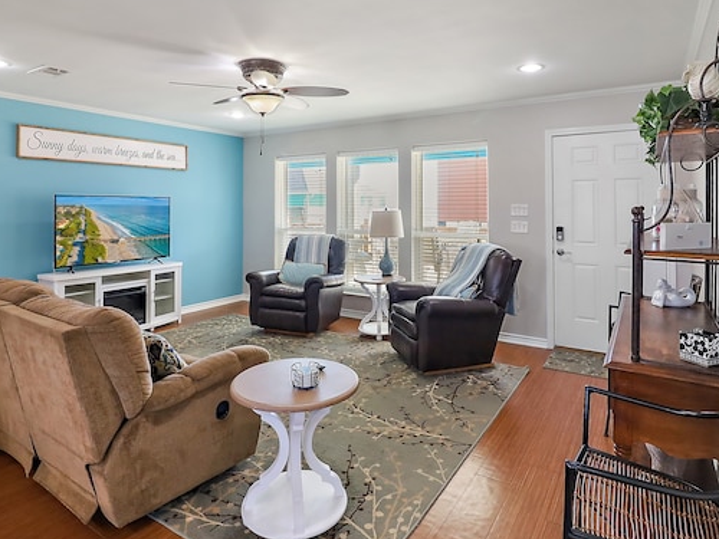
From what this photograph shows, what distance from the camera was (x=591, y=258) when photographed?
174 inches

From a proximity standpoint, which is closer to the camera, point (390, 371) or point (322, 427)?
point (322, 427)

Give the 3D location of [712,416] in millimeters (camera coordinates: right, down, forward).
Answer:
(1094, 453, 1470)

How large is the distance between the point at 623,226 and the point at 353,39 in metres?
2.94

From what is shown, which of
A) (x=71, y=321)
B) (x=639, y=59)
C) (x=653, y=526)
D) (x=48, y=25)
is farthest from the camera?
(x=639, y=59)

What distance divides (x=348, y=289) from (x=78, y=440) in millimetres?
4252

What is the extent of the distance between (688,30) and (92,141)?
5.39m

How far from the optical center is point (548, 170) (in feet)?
14.9

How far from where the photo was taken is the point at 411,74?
376cm

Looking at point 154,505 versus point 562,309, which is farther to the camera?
point 562,309

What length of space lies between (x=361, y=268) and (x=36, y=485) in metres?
4.12

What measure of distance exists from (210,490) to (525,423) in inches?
75.4

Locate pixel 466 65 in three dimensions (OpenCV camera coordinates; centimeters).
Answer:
(81, -155, 353)

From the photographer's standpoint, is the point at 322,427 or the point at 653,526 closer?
the point at 653,526

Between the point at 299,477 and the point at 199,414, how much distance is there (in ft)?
1.86

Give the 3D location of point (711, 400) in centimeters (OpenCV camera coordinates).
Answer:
(113, 42, 152)

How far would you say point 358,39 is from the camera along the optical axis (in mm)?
2997

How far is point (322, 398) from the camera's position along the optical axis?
190cm

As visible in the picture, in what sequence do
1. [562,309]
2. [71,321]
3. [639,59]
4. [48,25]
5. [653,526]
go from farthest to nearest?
1. [562,309]
2. [639,59]
3. [48,25]
4. [71,321]
5. [653,526]

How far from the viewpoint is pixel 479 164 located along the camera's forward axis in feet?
16.4

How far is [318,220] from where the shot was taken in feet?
20.8

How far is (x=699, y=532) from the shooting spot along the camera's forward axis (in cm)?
129

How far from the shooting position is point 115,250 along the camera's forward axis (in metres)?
5.17
